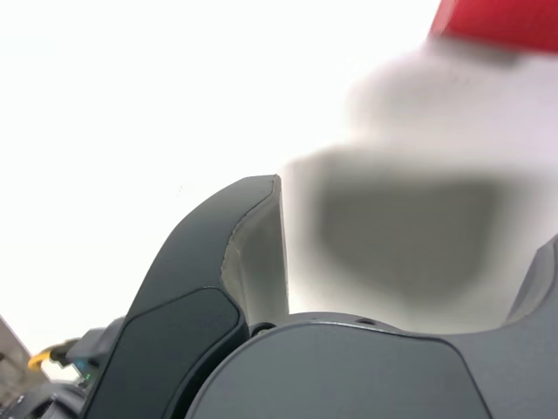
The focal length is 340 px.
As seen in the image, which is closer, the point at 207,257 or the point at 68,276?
the point at 207,257

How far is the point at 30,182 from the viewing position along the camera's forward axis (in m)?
0.254

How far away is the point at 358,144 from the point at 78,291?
26.7 centimetres

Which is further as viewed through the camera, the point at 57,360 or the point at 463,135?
the point at 57,360

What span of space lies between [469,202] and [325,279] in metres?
0.098

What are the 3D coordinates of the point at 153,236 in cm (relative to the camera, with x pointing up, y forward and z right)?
(-2.0, 24.6, -8.9)

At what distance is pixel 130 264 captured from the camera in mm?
265

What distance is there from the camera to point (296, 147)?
0.192 m

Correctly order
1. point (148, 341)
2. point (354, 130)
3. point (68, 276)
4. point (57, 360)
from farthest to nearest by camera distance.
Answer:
point (57, 360)
point (68, 276)
point (354, 130)
point (148, 341)

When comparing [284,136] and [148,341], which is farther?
[284,136]

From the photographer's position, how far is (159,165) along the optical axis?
0.219 metres

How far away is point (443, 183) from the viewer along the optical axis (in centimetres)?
18.0

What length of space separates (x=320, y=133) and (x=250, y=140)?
1.59 inches

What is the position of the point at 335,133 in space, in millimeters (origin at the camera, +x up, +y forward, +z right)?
(41, 183, 32)

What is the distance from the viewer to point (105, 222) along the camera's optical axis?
0.827ft

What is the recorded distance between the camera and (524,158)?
0.165m

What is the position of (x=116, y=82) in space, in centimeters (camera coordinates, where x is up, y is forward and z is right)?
(7.6, 20.1, -9.5)

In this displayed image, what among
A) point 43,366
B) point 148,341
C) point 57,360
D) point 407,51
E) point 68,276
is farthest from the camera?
point 43,366

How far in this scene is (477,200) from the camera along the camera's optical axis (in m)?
0.180

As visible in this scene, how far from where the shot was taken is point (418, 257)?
20.3 centimetres

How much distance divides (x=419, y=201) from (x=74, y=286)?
0.286m

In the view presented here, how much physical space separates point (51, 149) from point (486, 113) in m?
0.268

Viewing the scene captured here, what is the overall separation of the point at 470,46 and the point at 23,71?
25.5 cm
